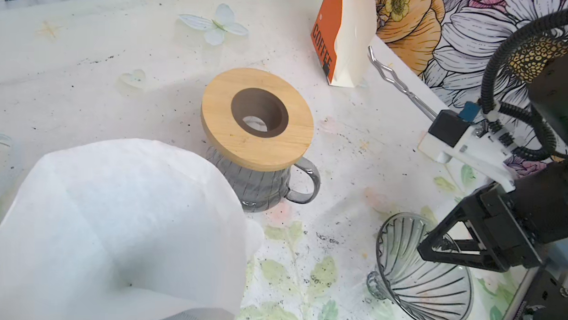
Question: Looking at this image, is the white paper coffee filter placed to the right or the left of the round wooden collar?
Answer: Left

Question: To get the white paper coffee filter over to the round wooden collar, would it have to move closer to the camera or farther from the camera?
Answer: Farther

Question: If the robot picked up the round wooden collar, which way would it have to carry it in the image to reach the white paper coffee filter, down or up?
Answer: Down

Question: Would the round wooden collar be narrow enough to fit between fingers spread 20 cm apart? Yes or no?
Answer: Yes

